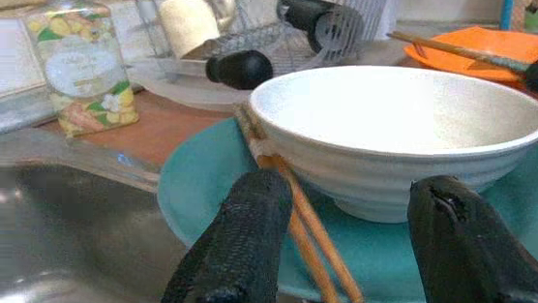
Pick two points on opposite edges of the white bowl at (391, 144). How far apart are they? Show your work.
Real size ~ 11.7 cm
Edge pixels: (270, 140), (528, 149)
Size in the image = sqrt((528 - 270)**2 + (149 - 140)**2) = 258 px
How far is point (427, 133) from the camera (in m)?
0.272
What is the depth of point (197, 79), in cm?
47.8
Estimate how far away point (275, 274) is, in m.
0.081
